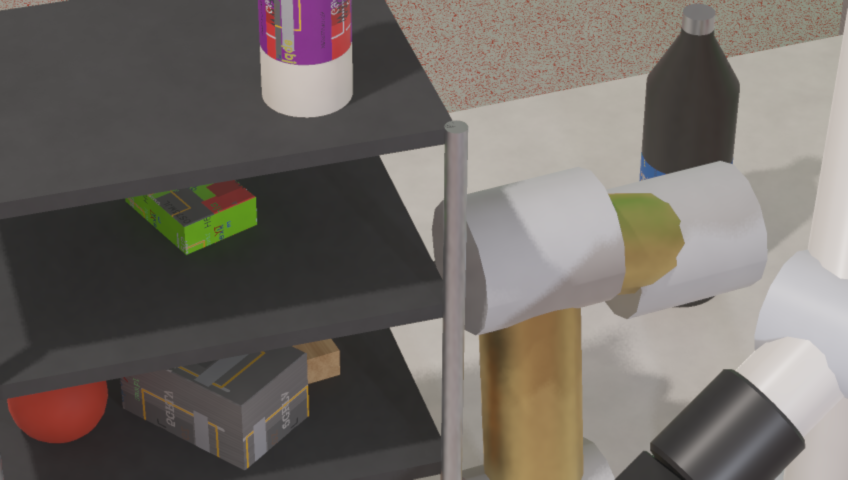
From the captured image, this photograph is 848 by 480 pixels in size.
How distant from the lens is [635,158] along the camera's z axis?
8.428 feet

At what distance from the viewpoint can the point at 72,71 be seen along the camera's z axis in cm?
161.3

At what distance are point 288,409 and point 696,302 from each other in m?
0.723

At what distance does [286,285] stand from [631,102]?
1063 mm

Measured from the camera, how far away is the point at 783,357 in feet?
5.044

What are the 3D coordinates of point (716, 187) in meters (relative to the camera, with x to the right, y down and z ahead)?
(0.224, -0.040, 1.840)

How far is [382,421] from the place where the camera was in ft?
5.791

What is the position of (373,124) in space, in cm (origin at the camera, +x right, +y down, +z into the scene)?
(-3.3, -7.5, 156.3)

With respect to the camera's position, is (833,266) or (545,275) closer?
(833,266)

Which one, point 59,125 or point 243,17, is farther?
point 243,17

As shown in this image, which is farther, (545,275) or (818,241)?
(545,275)

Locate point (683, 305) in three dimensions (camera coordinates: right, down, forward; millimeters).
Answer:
(255, 64, 2360)

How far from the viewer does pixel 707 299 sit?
2.367 m

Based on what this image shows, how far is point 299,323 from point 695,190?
371 millimetres

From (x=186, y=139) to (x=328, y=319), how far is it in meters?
0.169

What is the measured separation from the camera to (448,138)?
1.559m

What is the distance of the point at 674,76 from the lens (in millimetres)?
2226

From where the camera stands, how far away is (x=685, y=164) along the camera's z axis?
2261mm

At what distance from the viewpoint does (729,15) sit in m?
4.213

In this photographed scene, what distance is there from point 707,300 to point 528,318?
0.665 meters

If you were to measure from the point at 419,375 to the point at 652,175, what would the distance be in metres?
0.292
